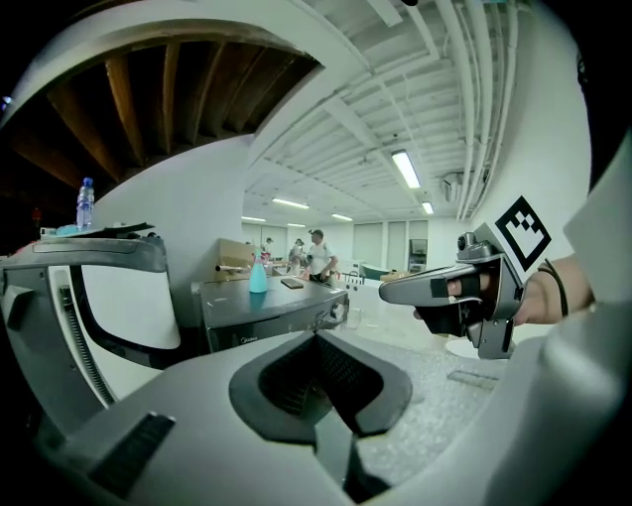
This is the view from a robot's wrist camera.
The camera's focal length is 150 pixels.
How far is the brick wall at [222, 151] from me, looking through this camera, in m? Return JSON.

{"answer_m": null}

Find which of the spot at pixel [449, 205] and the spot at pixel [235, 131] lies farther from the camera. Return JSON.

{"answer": "spot at pixel [449, 205]"}

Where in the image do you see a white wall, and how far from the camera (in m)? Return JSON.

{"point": [196, 202], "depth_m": 1.33}

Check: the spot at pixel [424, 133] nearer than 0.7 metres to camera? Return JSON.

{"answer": false}

